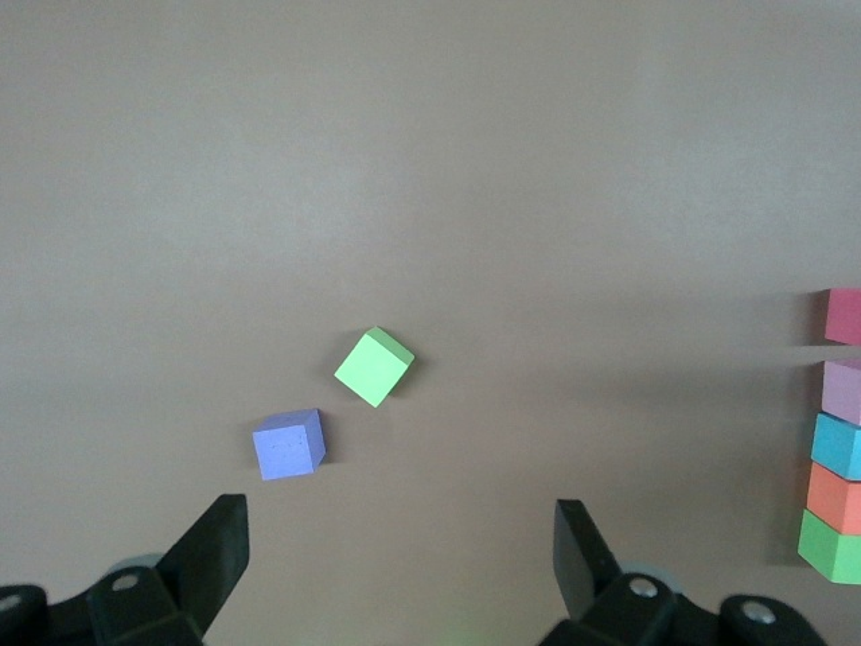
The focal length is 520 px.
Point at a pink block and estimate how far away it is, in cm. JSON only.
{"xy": [841, 302], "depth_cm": 58.6}
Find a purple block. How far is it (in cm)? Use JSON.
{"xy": [288, 438], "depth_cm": 59.3}
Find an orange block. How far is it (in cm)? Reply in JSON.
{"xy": [832, 497], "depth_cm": 59.8}
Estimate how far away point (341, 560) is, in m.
0.682
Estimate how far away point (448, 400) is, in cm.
63.9
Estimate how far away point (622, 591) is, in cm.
10.4
